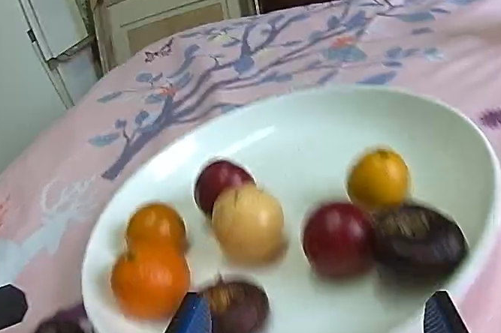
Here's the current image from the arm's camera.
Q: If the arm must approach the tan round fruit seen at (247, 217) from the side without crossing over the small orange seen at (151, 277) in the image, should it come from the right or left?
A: Right
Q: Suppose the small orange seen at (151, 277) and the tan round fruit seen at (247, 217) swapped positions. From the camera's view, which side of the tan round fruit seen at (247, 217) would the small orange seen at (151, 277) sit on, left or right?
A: Right
